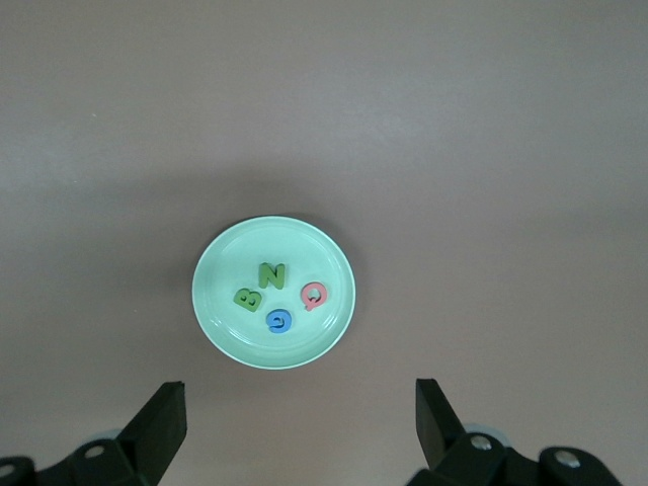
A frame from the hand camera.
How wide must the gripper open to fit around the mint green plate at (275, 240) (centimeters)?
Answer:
around 19.7 centimeters
